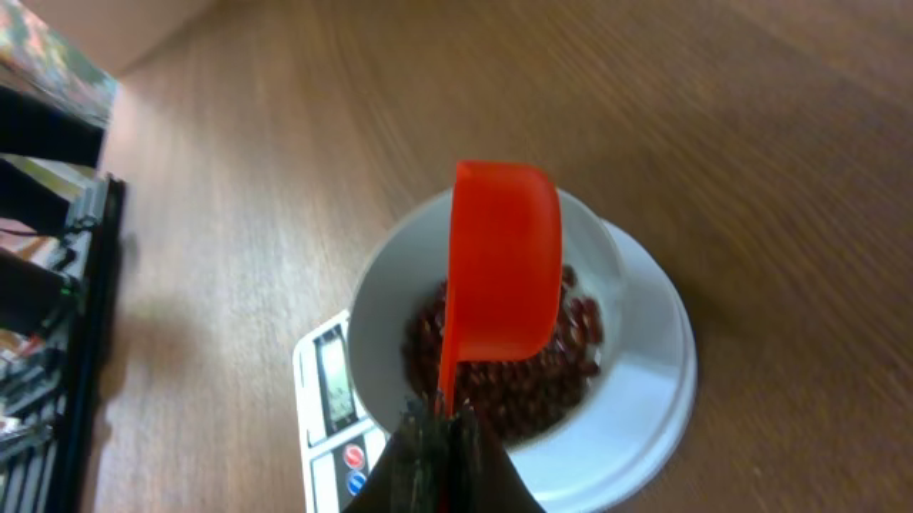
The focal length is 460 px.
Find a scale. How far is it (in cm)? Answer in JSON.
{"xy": [648, 389], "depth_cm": 18.8}
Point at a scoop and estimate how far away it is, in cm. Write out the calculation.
Pixel: (505, 213)
Edges: (448, 287), (558, 295)
Size in pixels = sqrt((558 - 448)^2 + (295 - 287)^2) = 110 px
Real size ≈ 2.5 cm
Depth = focal length * real size / size in pixels = 460 * 2.5 / 110 = 10.5 cm
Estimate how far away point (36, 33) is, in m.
2.06
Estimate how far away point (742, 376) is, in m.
0.21
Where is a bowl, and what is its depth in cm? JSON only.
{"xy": [404, 275], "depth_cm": 22.7}
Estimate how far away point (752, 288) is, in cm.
22.5
